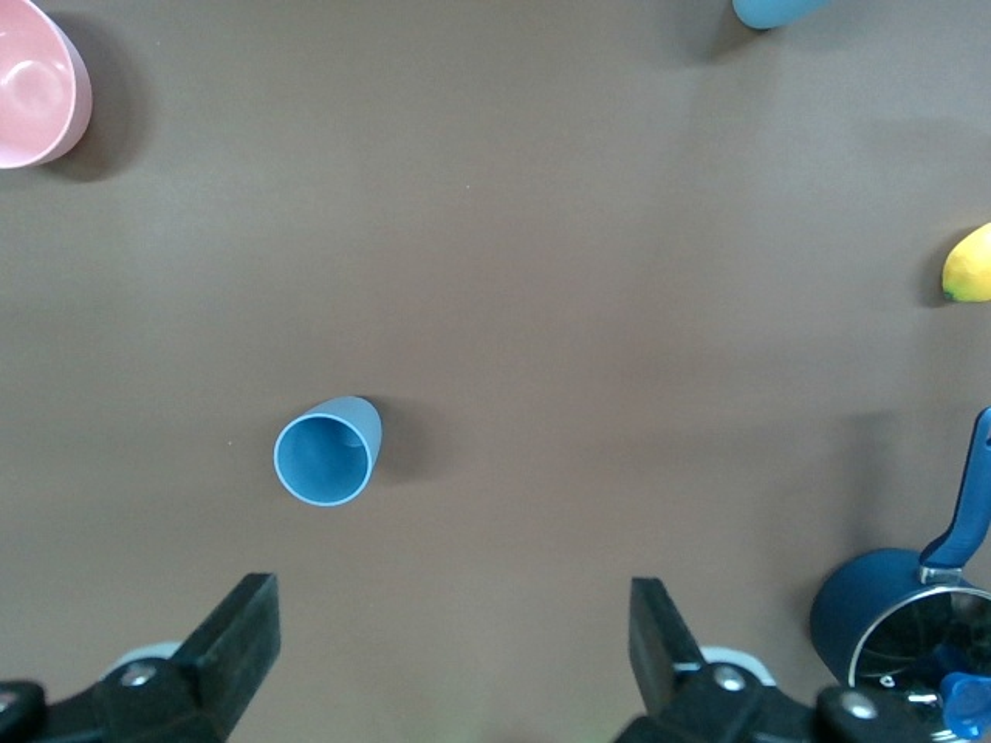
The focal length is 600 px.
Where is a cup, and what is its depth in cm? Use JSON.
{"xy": [329, 448], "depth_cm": 55.4}
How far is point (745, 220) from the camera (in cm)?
53.8
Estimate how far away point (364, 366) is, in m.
0.56
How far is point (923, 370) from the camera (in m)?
0.57
